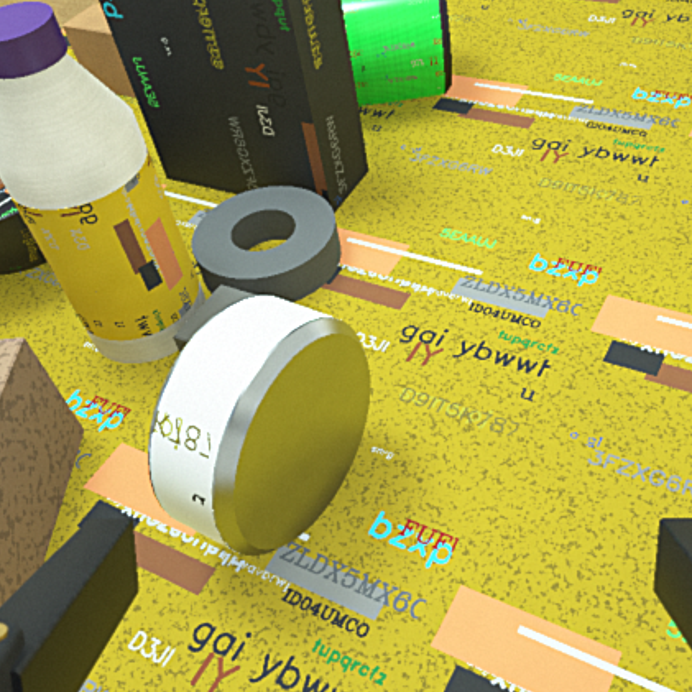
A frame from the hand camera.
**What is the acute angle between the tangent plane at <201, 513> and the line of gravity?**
10°.

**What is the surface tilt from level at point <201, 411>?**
35°.

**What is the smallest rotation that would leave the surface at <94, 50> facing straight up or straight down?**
90°.

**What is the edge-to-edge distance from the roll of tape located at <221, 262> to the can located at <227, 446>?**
70 millimeters.

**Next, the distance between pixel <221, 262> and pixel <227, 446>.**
165 millimeters.

